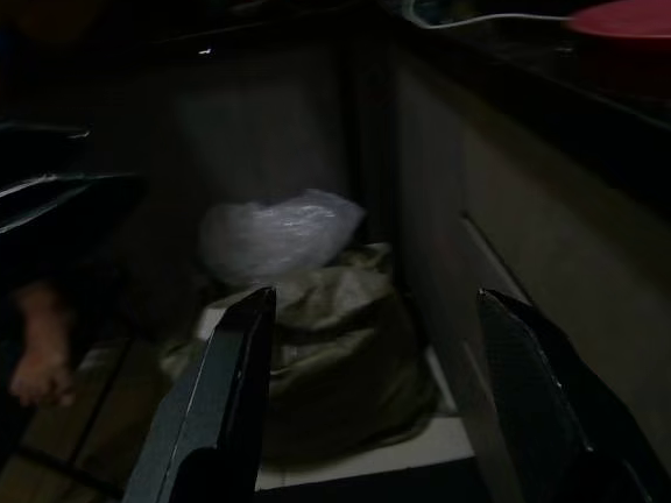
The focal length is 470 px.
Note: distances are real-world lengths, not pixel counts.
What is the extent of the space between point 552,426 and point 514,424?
1.7 centimetres

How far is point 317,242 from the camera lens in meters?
1.013

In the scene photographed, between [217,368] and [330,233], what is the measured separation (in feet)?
3.117

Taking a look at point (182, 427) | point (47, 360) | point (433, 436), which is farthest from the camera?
point (433, 436)

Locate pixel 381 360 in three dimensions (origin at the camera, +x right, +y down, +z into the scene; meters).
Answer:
(0.092, 0.215, 0.951)

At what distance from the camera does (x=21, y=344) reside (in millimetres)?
824

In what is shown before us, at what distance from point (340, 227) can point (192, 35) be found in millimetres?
509

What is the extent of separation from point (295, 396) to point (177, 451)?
0.856 m

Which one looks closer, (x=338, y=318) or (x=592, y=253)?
(x=592, y=253)

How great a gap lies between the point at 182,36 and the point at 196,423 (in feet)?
3.502

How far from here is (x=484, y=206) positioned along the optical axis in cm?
53.2

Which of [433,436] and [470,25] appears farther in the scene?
[433,436]

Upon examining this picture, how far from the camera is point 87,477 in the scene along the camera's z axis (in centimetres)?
91.7

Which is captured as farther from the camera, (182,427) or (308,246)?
(308,246)

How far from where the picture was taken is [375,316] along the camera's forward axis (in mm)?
917

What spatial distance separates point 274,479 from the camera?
945 millimetres

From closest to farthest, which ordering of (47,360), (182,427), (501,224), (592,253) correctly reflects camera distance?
(182,427), (592,253), (501,224), (47,360)

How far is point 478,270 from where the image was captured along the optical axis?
59.9 centimetres

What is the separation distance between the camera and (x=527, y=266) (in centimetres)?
43.4

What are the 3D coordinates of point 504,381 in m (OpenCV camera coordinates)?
(0.034, 0.026, 0.096)

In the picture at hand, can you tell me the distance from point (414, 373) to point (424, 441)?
13.6 cm

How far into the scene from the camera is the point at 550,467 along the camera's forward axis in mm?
75

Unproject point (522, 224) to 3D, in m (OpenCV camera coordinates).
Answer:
(0.170, -0.026, 0.429)
